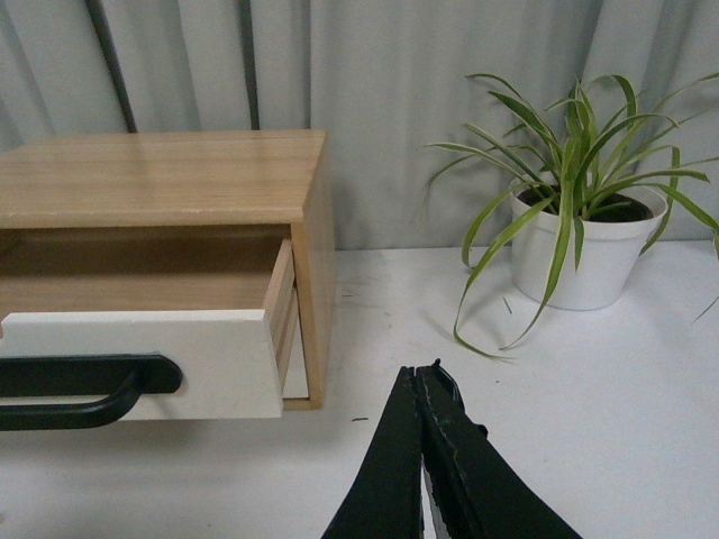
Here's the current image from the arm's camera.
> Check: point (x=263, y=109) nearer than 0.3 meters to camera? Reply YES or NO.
NO.
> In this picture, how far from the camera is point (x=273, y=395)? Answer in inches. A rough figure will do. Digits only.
10
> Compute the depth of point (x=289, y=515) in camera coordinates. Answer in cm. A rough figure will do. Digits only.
35
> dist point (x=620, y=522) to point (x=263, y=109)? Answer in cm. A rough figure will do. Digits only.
57
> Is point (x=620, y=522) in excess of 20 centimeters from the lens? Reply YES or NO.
YES.
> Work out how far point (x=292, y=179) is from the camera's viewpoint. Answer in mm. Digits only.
382
